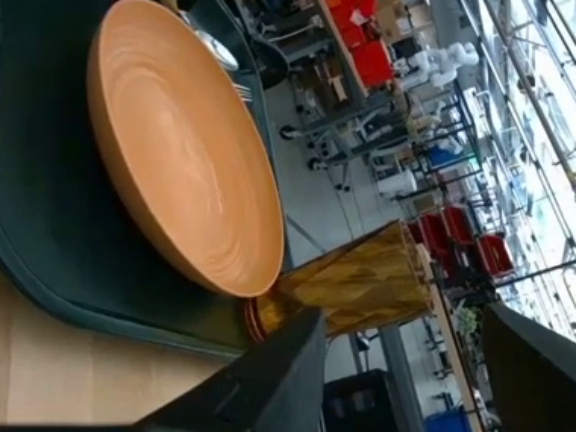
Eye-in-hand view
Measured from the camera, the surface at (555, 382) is 6.8 centimetres away.
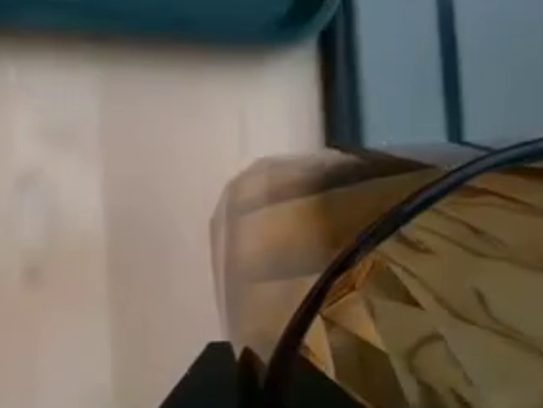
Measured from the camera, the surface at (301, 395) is 8.1 centimetres away.
